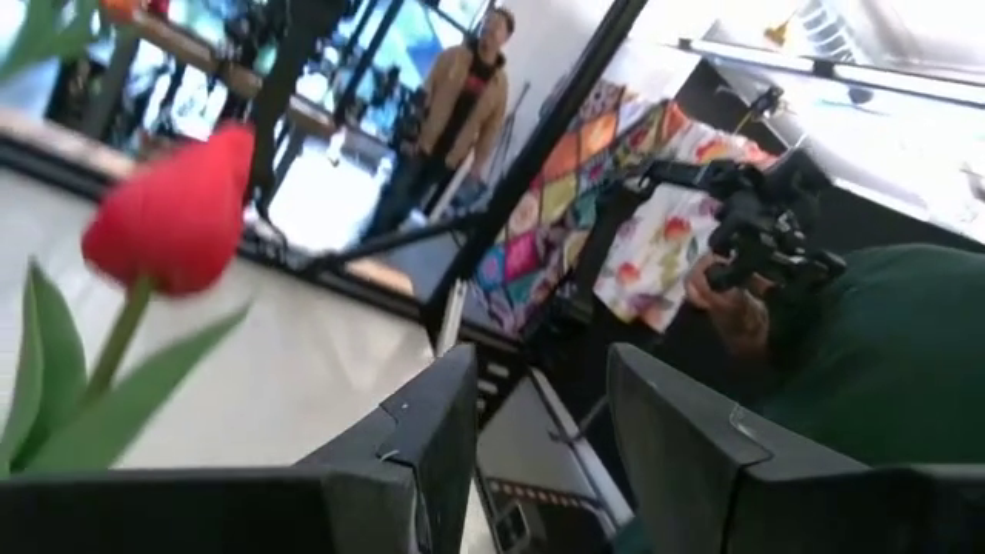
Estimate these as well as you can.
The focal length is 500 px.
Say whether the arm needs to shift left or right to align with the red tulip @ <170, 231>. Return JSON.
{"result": "left"}
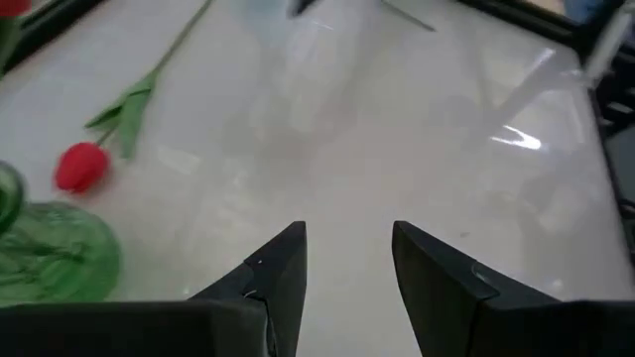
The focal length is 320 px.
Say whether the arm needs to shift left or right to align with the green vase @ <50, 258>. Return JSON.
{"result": "left"}
